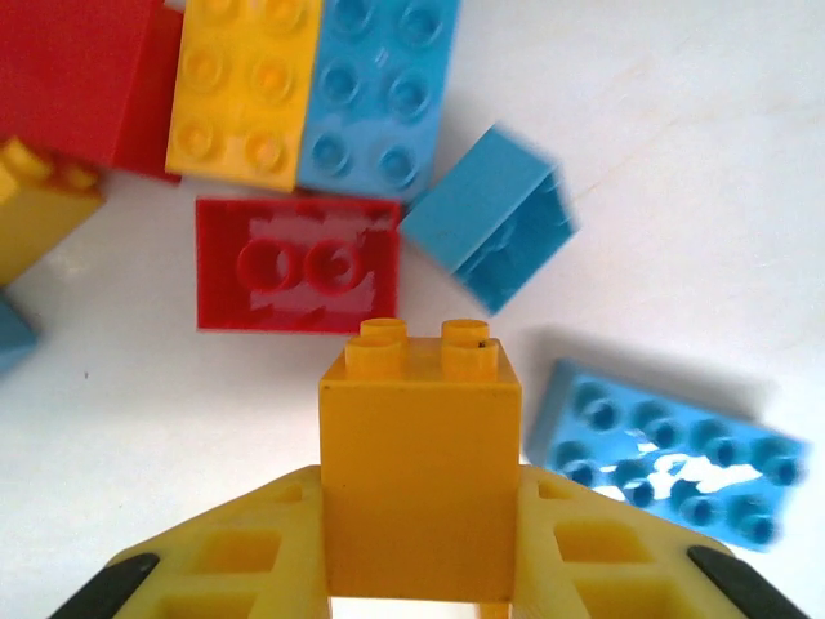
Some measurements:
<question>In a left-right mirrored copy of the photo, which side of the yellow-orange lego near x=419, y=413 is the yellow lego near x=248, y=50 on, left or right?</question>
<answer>right</answer>
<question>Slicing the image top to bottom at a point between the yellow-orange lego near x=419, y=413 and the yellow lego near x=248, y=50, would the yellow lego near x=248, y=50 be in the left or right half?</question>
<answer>left</answer>
